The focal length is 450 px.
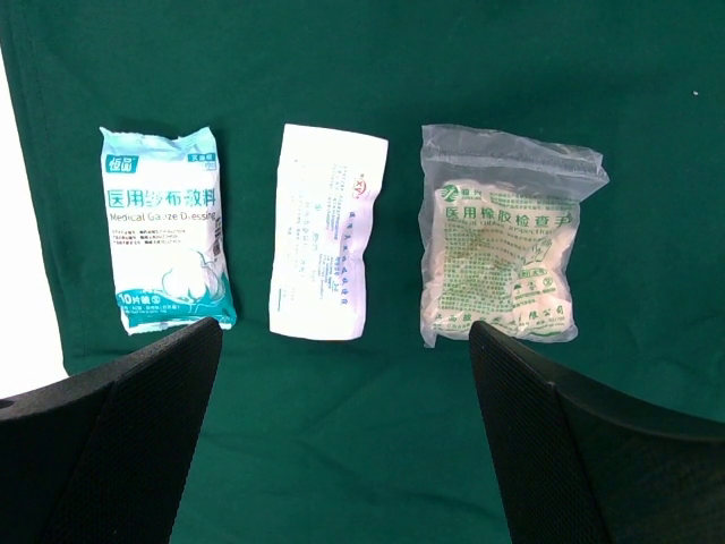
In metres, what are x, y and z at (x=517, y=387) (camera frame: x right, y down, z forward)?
(0.037, 0.026, 0.104)

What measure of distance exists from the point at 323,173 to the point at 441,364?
0.131m

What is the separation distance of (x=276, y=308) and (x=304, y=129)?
9.7cm

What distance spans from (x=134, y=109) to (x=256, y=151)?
0.064 m

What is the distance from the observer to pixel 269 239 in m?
0.241

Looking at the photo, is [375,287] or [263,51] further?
[375,287]

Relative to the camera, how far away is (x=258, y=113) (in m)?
0.224

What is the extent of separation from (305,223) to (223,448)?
154 mm

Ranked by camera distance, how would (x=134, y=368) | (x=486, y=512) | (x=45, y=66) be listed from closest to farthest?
1. (x=134, y=368)
2. (x=45, y=66)
3. (x=486, y=512)

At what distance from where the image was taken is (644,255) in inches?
9.88

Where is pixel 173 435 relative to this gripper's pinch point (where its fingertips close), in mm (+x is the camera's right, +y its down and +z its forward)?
(-42, 23, -37)

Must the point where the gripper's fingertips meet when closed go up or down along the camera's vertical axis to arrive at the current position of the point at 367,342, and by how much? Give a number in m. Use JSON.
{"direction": "down", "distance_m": 0.022}

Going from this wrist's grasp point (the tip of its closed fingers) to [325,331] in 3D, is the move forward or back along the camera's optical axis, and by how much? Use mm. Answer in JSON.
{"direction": "forward", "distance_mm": 103}

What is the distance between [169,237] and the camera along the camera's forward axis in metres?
0.219

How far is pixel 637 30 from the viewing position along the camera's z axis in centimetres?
21.8

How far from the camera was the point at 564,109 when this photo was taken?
0.746ft

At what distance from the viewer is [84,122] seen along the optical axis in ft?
0.730

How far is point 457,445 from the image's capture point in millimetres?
282

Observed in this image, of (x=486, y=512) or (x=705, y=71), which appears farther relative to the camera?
(x=486, y=512)

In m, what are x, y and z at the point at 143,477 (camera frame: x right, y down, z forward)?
(-0.048, 0.045, 0.098)

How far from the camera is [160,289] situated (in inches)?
8.84

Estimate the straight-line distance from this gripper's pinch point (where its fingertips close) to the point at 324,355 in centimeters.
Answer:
11.7

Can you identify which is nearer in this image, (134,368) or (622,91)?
(134,368)

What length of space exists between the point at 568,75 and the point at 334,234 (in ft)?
0.470

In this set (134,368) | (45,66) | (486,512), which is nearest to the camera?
(134,368)

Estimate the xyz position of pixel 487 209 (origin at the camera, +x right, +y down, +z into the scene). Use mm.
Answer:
(63, -33, 219)

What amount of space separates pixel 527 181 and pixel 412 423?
158mm
